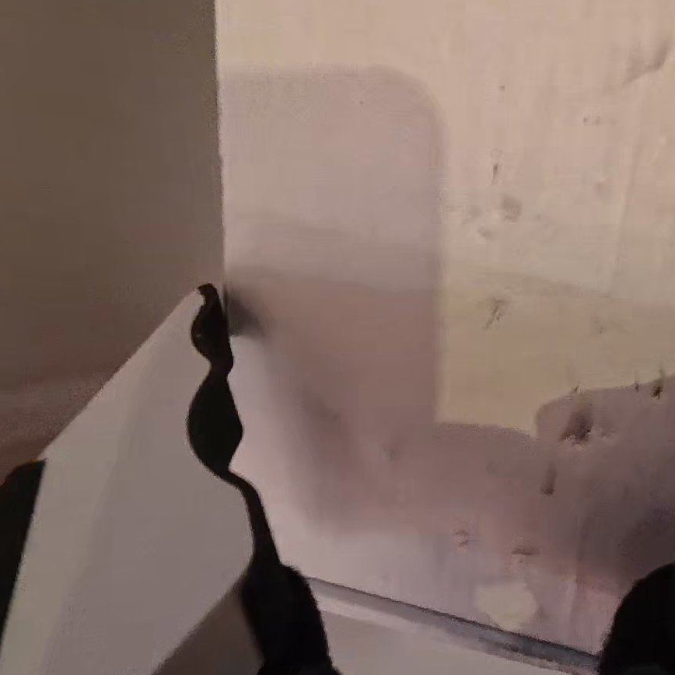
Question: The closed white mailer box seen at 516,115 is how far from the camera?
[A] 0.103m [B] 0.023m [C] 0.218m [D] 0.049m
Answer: A

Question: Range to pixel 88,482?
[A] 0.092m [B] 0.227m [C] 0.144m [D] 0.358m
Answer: A

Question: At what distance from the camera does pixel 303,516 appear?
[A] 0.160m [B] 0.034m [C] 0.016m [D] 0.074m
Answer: A

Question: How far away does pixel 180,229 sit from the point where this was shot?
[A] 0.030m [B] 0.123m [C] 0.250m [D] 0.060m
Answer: C

